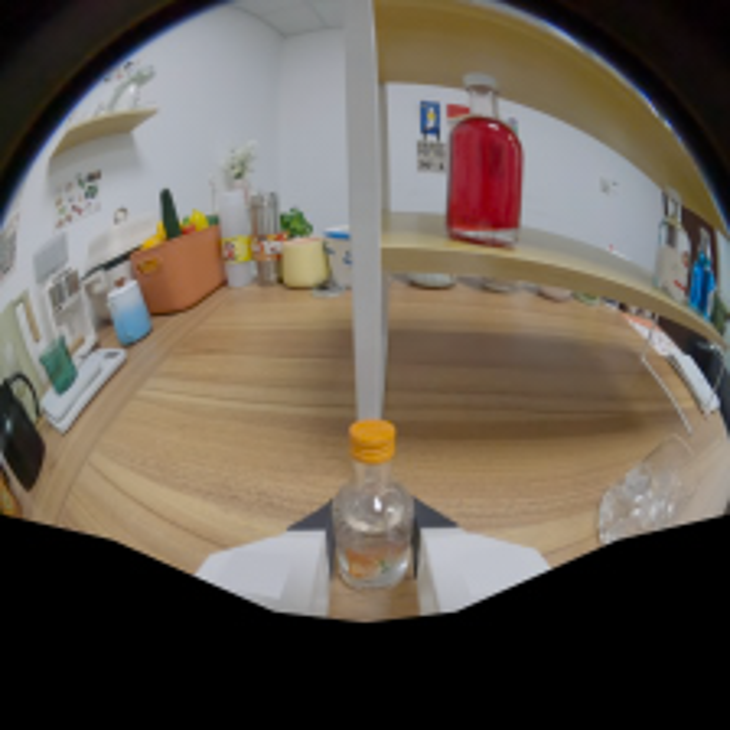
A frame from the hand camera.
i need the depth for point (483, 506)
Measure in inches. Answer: 6.7
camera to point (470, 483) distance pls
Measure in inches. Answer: 7.4
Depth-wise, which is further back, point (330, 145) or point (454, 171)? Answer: point (330, 145)
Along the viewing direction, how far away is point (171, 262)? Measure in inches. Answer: 16.1
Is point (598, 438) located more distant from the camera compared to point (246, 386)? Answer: No
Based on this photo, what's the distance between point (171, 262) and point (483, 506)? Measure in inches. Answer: 22.9
